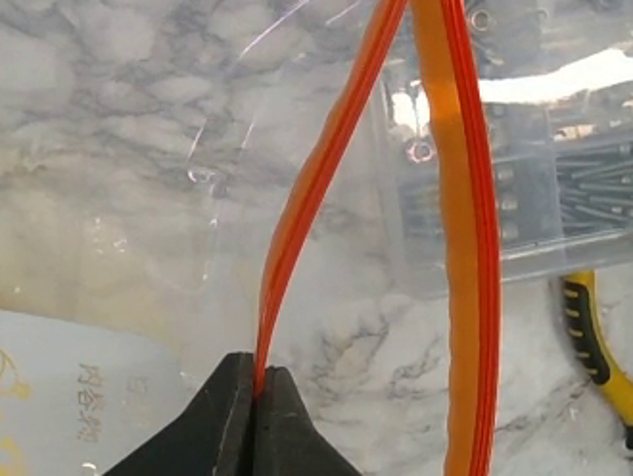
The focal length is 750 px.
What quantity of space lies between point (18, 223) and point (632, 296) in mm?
278

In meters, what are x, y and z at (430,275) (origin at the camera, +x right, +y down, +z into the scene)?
(0.050, 0.017, 0.336)

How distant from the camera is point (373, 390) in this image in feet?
1.12

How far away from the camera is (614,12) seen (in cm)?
33.7

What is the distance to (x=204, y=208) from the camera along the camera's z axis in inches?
12.74

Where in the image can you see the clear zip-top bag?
(50, 108)

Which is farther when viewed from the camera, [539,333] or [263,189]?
[539,333]

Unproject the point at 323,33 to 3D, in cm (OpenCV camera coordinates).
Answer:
(0.2, -8.6, 32.5)

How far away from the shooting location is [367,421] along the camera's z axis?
0.34m

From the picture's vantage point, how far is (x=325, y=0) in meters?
0.32

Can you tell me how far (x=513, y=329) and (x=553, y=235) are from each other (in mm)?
50

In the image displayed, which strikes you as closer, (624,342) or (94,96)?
(94,96)

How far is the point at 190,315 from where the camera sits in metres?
0.33

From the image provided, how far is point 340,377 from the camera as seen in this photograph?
0.34m

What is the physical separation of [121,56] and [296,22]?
0.07 m

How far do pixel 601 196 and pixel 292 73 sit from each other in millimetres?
141

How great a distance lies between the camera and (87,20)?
31.2cm
